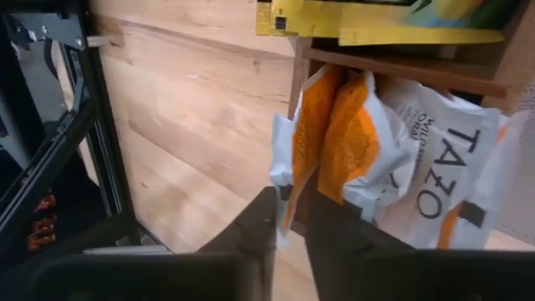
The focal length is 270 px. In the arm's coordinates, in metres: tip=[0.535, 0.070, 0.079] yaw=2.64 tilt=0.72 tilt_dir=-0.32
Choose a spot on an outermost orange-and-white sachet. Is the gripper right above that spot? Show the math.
Outermost orange-and-white sachet: at (294, 150)
Going straight down, the gripper lands at: (370, 135)
Error right in the picture ≈ 0.004 m
Error up in the picture ≈ 0.025 m (measured in the arm's xy plane; from this camera angle, the point appears below the landing spot)
Picture right, in the arm's axes = (cos(yaw), sin(yaw)) = (cos(2.64), sin(2.64)) = (-0.877, 0.481)
Picture up, in the arm's axes = (-sin(yaw), cos(yaw)) = (-0.481, -0.877)
Move = error right × picture right + error up × picture up = 0.004 × (-0.877, 0.481) + 0.025 × (-0.481, -0.877) = (-0.016, -0.020) m
New position = tip + move = (0.535, 0.070) + (-0.016, -0.020) = (0.519, 0.050) m
Distance to move = √((-0.016)² + (-0.020)²) = 0.026 m
Lined up (within 0.02 m)? 0.026 ≥ 0.02, so no
